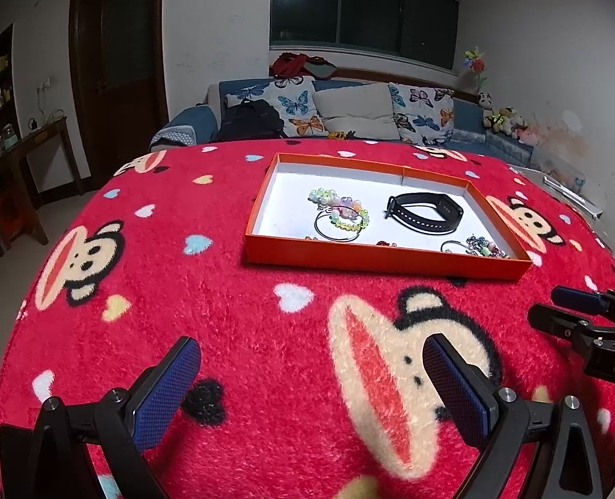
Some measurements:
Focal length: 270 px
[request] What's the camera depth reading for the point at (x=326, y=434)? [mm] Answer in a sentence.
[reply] That's 130 mm.
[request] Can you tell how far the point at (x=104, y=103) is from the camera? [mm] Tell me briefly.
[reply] 1476 mm or so.
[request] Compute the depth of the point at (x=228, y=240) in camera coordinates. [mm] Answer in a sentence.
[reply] The camera is 263 mm from the point at (x=228, y=240).
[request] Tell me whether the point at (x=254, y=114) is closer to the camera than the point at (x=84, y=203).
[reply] Yep
